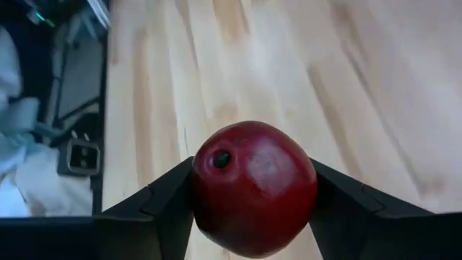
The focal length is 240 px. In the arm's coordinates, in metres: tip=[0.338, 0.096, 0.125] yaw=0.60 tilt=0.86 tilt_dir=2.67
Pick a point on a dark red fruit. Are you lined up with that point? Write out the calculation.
Dark red fruit: at (255, 183)
Going straight down, the gripper lands at: (252, 168)
Offset right in the picture ≈ 0.014 m
Offset up in the picture ≈ -0.012 m
Picture right, in the arm's axes = (cos(yaw), sin(yaw)) = (cos(0.60), sin(0.60)) = (0.825, 0.565)
Picture up, in the arm's axes = (-sin(yaw), cos(yaw)) = (-0.565, 0.825)
Move = offset right · picture right + offset up · picture up = 0.014 · (0.825, 0.565) + (-0.012) · (-0.565, 0.825) = (0.018, -0.002) m
Target = tip + move = (0.338, 0.096) + (0.018, -0.002) = (0.356, 0.094) m
Length of the move = √(0.018² + (-0.002)²) = 0.018 m
Lined up (within 0.02 m)? 0.018 < 0.02, so yes
